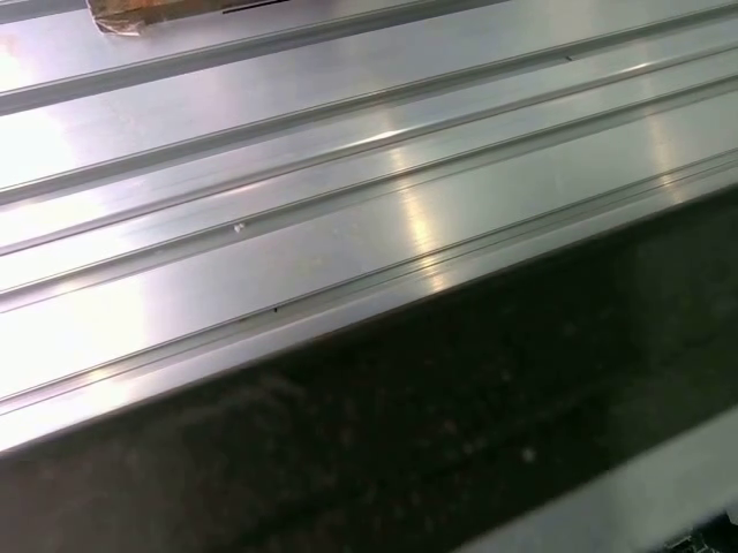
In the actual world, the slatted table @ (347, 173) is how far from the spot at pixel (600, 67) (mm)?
about 150mm
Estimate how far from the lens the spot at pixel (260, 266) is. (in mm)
about 204mm
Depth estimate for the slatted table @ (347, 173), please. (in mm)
about 214mm
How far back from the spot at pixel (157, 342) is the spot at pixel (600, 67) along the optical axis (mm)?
about 49mm
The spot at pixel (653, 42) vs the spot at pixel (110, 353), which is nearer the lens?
the spot at pixel (110, 353)
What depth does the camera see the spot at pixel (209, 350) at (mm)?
about 198mm
